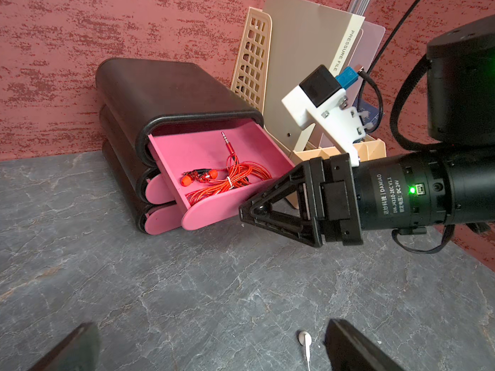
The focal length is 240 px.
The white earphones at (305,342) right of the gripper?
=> yep
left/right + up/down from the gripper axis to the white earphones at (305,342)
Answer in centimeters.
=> Move 11.5cm to the right and 20.0cm down.
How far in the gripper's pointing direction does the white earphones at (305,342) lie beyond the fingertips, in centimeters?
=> It's 12.9cm.
